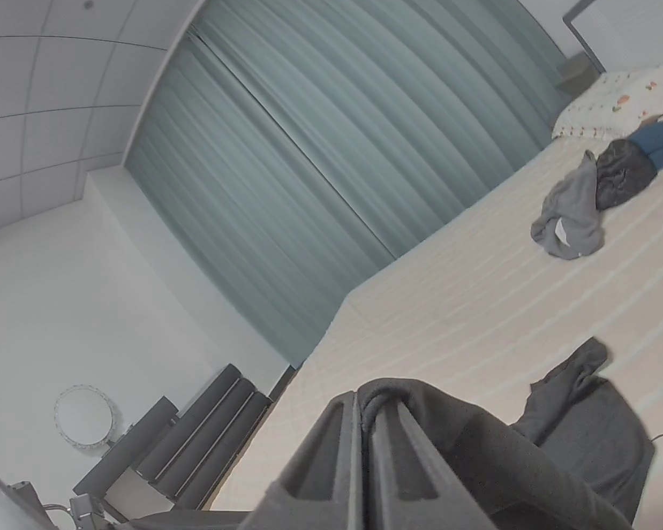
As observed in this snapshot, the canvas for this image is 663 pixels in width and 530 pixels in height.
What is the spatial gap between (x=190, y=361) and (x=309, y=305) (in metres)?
1.279

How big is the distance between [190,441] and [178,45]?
319.4 centimetres

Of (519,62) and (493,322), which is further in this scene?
(519,62)

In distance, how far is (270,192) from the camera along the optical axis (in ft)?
6.814

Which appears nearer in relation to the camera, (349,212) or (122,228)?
(349,212)

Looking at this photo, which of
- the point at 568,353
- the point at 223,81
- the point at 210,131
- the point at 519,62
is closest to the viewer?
the point at 568,353

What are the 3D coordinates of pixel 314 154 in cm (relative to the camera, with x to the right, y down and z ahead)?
(-12.4, -75.7, 182.5)

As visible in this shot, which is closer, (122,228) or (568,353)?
(568,353)

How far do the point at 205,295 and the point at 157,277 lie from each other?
1.596 ft

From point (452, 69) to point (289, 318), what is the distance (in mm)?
2332

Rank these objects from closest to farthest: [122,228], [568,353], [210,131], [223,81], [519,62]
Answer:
[568,353]
[519,62]
[223,81]
[210,131]
[122,228]

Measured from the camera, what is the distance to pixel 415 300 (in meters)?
0.938

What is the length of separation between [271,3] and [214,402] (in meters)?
3.080

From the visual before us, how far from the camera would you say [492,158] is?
1433mm

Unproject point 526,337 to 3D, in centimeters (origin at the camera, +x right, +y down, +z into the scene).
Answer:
(34.9, 13.6, 42.2)

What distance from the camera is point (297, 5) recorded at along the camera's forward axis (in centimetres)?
141.2

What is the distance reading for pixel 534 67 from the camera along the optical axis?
1.123 meters

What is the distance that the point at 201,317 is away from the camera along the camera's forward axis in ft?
8.073

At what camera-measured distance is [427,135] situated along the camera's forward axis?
59.96 inches

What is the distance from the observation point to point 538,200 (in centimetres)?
75.8

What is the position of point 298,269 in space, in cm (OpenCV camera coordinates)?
(-27.1, 3.9, 227.9)

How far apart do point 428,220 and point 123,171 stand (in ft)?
10.227

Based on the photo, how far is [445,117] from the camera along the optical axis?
4.728ft
